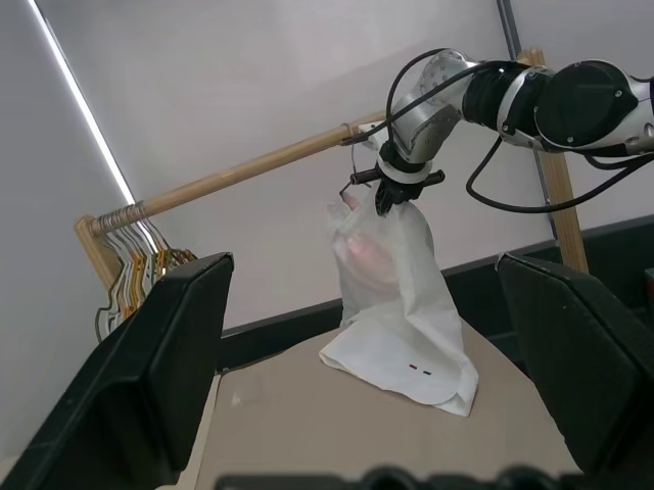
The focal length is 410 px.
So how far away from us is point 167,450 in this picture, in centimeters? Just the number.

7.1

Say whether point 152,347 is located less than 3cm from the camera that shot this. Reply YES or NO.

NO

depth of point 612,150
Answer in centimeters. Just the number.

31.0

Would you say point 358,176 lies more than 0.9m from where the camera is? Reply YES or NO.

NO

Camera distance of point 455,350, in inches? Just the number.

19.8

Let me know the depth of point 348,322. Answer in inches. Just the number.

27.8

